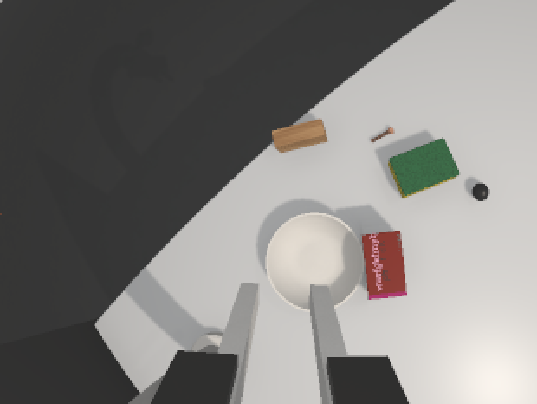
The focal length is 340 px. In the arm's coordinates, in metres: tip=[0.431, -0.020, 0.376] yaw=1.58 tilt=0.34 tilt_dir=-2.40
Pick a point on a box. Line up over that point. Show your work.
Box: pixel (383, 264)
Where the gripper would land: (338, 259)
Error right in the picture ≈ 0.061 m
Error up in the picture ≈ -0.002 m
Picture right, in the arm's axes = (cos(yaw), sin(yaw)) = (cos(1.58), sin(1.58)) = (-0.009, 1.000)
Picture up, in the arm's axes = (-sin(yaw), cos(yaw)) = (-1.000, -0.009)
Move = error right × picture right + error up × picture up = 0.061 × (-0.009, 1.000) + (-0.002) × (-1.000, -0.009) = (0.001, 0.061) m
New position = tip + move = (0.431, -0.020) + (0.001, 0.061) = (0.432, 0.041) m
Length of the move = √(0.001² + 0.061²) = 0.061 m
Lined up before the move (within 0.02 m)? 0.061 ≥ 0.02, so no
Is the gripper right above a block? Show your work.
Block: pixel (300, 136)
Where the gripper would land: (338, 259)
Error right in the picture ≈ -0.054 m
Error up in the picture ≈ 0.173 m
Picture right, in the arm's axes = (cos(yaw), sin(yaw)) = (cos(1.58), sin(1.58)) = (-0.009, 1.000)
Picture up, in the arm's axes = (-sin(yaw), cos(yaw)) = (-1.000, -0.009)
Move = error right × picture right + error up × picture up = -0.054 × (-0.009, 1.000) + 0.173 × (-1.000, -0.009) = (-0.173, -0.056) m
New position = tip + move = (0.431, -0.020) + (-0.173, -0.056) = (0.258, -0.076) m
Length of the move = √((-0.173)² + (-0.056)²) = 0.182 m
Lined up (within 0.02 m)? 0.182 ≥ 0.02, so no
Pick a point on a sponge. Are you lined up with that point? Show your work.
Sponge: pixel (423, 167)
Where the gripper would land: (338, 259)
Error right in the picture ≈ 0.116 m
Error up in the picture ≈ 0.129 m
Picture right, in the arm's axes = (cos(yaw), sin(yaw)) = (cos(1.58), sin(1.58)) = (-0.009, 1.000)
Picture up, in the arm's axes = (-sin(yaw), cos(yaw)) = (-1.000, -0.009)
Move = error right × picture right + error up × picture up = 0.116 × (-0.009, 1.000) + 0.129 × (-1.000, -0.009) = (-0.130, 0.115) m
New position = tip + move = (0.431, -0.020) + (-0.130, 0.115) = (0.301, 0.095) m
Length of the move = √((-0.130)² + 0.115²) = 0.174 m
Lined up (within 0.02 m)? 0.174 ≥ 0.02, so no
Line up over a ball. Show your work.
Ball: pixel (480, 191)
Where the gripper would land: (338, 259)
Error right in the picture ≈ 0.201 m
Error up in the picture ≈ 0.101 m
Picture right, in the arm's axes = (cos(yaw), sin(yaw)) = (cos(1.58), sin(1.58)) = (-0.009, 1.000)
Picture up, in the arm's axes = (-sin(yaw), cos(yaw)) = (-1.000, -0.009)
Move = error right × picture right + error up × picture up = 0.201 × (-0.009, 1.000) + 0.101 × (-1.000, -0.009) = (-0.103, 0.200) m
New position = tip + move = (0.431, -0.020) + (-0.103, 0.200) = (0.328, 0.180) m
Length of the move = √((-0.103)² + 0.200²) = 0.225 m
Lined up before the move (within 0.02 m)? 0.225 ≥ 0.02, so no
